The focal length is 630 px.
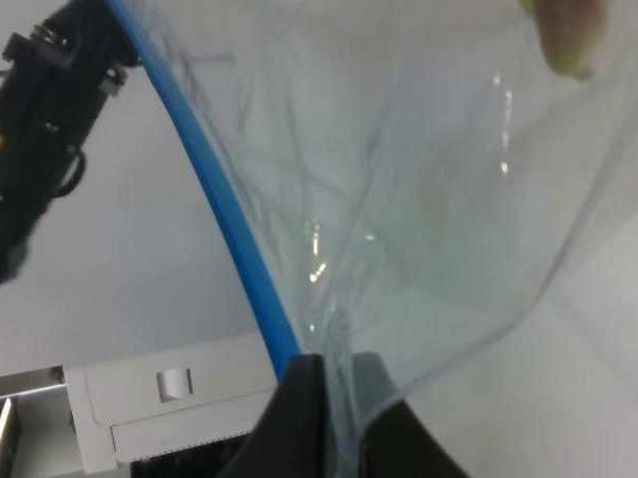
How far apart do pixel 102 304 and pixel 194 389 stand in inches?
10.98

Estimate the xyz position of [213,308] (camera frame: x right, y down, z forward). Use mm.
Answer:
(-127, 83, 755)

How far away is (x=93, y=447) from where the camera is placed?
920 millimetres

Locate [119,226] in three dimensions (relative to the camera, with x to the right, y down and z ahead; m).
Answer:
(-0.217, -0.013, 0.683)

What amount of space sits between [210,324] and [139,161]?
217 millimetres

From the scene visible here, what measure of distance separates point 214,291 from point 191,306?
0.106ft

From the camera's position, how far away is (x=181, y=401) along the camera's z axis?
3.077ft

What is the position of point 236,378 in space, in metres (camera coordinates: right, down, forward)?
(-0.125, 0.211, 0.953)

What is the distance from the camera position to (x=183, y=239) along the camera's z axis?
70.9 cm

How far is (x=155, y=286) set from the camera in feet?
2.37

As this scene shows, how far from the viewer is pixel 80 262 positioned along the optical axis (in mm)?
685

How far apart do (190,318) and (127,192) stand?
17.3cm

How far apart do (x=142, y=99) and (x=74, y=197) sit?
0.410 ft

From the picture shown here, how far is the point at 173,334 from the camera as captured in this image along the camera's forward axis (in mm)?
753

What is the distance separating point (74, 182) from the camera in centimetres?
65.4

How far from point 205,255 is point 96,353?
17.2cm

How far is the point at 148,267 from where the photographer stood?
710mm

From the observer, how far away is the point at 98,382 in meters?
0.89
